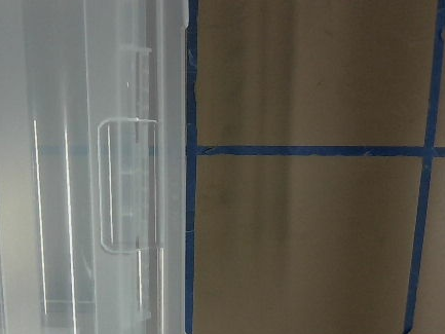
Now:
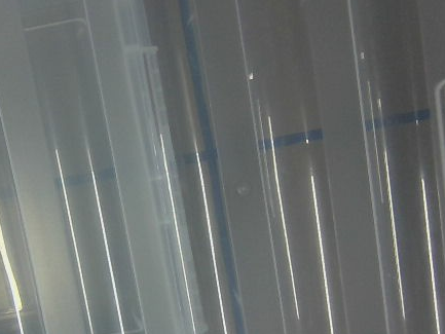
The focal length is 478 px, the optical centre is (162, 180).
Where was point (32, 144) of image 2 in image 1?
[14, 108]
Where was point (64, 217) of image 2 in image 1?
[34, 183]
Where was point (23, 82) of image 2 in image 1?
[14, 47]
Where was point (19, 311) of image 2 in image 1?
out of view
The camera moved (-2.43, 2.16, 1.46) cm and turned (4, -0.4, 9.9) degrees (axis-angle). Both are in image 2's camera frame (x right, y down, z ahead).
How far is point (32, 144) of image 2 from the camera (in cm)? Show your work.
In image 1: (14, 108)
Lens distortion: small
With the camera's turn undone = (14, 108) rotated by (-4, 0.4, -9.9) degrees = (11, 168)
Disparity in y = 168 - 144 = 24 px
Pixels from centre = 168 - 180 = -12 px
Depth = (focal length * move down - pixels from centre * move ahead) / disparity = (478 * 2.16 - (-12) * 1.46) / 24 = (1032.48 - (-17.52)) / 24 = 1050 / 24 = 43.8 cm
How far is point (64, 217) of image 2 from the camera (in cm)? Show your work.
In image 1: (34, 183)
Lens distortion: small
With the camera's turn undone = (34, 183) rotated by (-4, 0.4, -9.9) degrees = (42, 238)
Disparity in x = 42 - 64 = -22 px
Pixels from centre = 42 - 162 = -120 px
Depth = (focal length * move right - pixels from centre * move ahead) / disparity = (478 * (-2.43) - (-120) * 1.46) / (-22) = (-1161.54 - (-175.2)) / (-22) = -986.34 / (-22) = 44.8 cm
